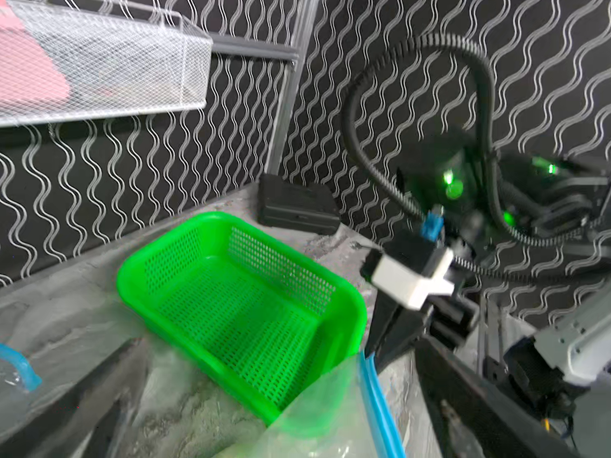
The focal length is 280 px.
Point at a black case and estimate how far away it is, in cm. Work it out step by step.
Pixel: (294, 206)
Endpoints: (258, 198), (337, 210)
Size in pixels = √((337 − 258)² + (210 − 198)²) = 80 px
Physical size ≈ 23.1 cm
Depth = focal length × physical size ÷ size in pixels = 280 × 23.1 ÷ 80 = 80.8 cm
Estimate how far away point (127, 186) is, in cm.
58.1
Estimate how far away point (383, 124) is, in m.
0.768
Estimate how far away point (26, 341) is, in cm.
40.4
